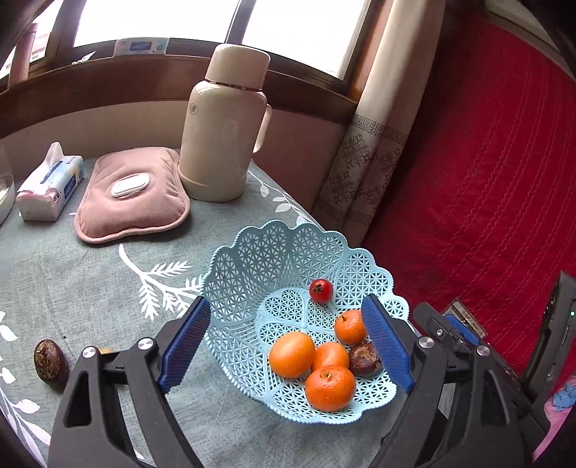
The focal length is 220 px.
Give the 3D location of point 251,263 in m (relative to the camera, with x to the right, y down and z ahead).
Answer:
(-0.037, 0.028, 0.237)

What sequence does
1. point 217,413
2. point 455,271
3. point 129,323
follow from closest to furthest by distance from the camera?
point 217,413
point 129,323
point 455,271

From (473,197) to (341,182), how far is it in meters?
0.59

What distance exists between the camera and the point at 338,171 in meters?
0.88

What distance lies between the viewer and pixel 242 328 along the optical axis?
0.641 feet

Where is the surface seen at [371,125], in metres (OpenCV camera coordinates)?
(0.321, -0.423, 0.715)

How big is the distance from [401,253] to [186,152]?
969 mm

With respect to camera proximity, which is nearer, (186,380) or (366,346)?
(186,380)

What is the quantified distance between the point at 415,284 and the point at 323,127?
0.80 metres

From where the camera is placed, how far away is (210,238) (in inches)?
10.85

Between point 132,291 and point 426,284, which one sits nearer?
point 132,291

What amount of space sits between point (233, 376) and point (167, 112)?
21.36 inches

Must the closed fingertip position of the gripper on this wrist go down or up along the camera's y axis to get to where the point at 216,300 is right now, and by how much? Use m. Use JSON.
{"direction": "down", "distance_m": 0.019}

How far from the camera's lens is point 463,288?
715 mm

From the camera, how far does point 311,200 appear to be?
1.02m

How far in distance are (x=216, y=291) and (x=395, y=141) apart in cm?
88.5

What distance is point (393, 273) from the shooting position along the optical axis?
97.8 centimetres

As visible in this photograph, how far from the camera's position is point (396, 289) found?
0.97m

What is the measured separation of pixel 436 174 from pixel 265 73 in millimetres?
853

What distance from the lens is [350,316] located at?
21.3 cm

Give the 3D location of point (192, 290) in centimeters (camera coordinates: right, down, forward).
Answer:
(-9.9, 5.5, 21.5)

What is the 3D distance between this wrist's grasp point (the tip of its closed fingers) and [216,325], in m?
0.07

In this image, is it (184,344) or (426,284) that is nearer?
(184,344)

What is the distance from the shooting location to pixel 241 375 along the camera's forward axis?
134mm

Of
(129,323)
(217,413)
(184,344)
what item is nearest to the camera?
(184,344)

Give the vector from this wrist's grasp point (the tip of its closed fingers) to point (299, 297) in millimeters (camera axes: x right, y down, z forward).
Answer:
(16, 35, 122)

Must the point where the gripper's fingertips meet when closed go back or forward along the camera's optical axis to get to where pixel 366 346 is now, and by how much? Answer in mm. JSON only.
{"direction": "forward", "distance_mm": 59}
